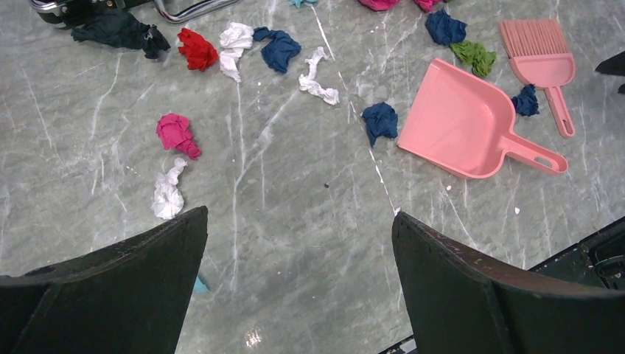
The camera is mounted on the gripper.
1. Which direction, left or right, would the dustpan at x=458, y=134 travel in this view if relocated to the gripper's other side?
left
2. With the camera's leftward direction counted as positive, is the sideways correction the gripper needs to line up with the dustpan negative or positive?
negative
